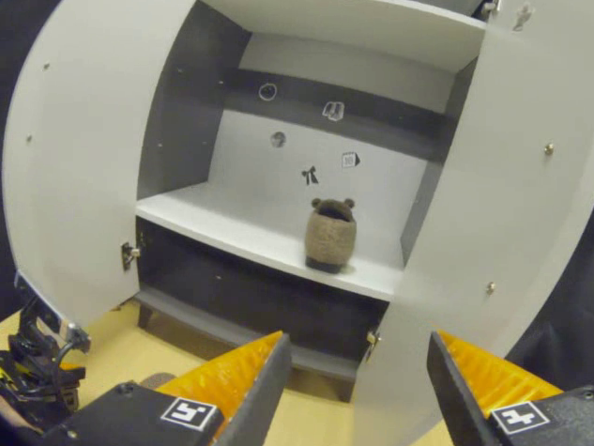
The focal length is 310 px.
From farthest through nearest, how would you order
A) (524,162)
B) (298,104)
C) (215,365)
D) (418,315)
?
(298,104) → (418,315) → (524,162) → (215,365)

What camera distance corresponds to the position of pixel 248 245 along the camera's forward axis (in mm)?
461

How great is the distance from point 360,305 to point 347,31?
682 millimetres

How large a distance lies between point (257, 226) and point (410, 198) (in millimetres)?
334

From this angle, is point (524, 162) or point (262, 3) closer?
point (524, 162)

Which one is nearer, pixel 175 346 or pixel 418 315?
pixel 418 315

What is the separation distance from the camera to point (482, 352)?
10.3 cm

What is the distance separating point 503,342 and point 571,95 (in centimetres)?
16.2

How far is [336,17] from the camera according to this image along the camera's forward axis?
16.16 inches

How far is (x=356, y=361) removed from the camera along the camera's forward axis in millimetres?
481

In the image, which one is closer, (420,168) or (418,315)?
(418,315)

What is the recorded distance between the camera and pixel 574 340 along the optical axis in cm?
65.2

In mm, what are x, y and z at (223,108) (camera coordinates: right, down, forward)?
(-196, -320, 694)

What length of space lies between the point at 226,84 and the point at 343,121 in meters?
0.311

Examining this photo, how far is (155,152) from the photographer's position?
51.4 centimetres

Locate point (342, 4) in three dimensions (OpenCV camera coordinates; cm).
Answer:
(4.5, -38.7, 34.8)

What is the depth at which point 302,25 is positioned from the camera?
49.9cm

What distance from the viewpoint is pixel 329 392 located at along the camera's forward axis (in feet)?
1.724

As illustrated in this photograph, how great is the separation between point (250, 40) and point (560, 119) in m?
0.747

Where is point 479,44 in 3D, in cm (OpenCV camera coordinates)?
(25.8, -31.4, 31.6)

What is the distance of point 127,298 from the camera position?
516 millimetres

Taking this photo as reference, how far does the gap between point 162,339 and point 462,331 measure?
0.614 meters

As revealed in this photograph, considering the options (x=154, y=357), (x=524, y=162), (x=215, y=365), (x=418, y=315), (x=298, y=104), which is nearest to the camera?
(x=215, y=365)
